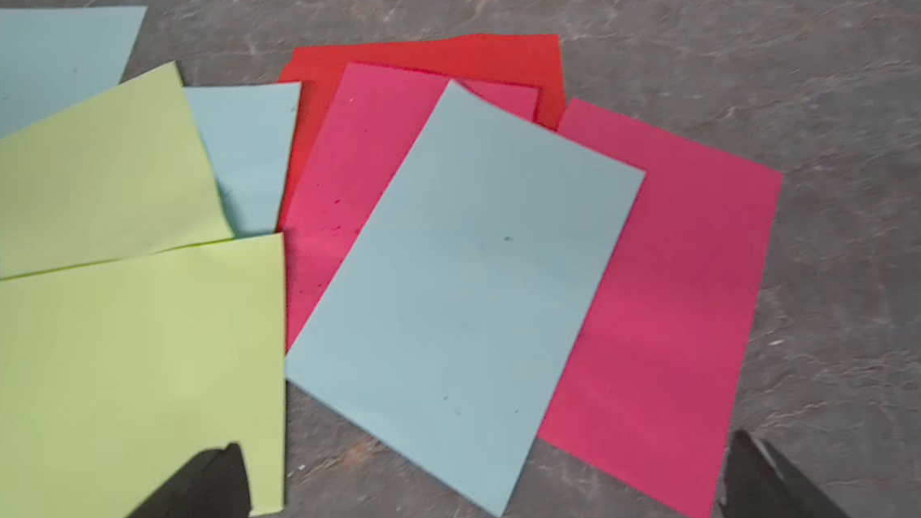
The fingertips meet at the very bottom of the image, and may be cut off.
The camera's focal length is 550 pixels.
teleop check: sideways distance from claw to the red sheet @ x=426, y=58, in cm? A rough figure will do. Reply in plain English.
4 centimetres left to line up with the red sheet @ x=426, y=58.

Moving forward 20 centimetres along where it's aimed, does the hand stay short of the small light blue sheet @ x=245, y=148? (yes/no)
Yes.

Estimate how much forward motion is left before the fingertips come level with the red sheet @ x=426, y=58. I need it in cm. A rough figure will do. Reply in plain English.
36 centimetres from the fingertips.

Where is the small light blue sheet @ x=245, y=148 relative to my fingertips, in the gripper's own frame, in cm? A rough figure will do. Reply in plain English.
Using the gripper's own axes, the move from the fingertips to the small light blue sheet @ x=245, y=148 is 17 centimetres left, 7 centimetres down and 30 centimetres forward.

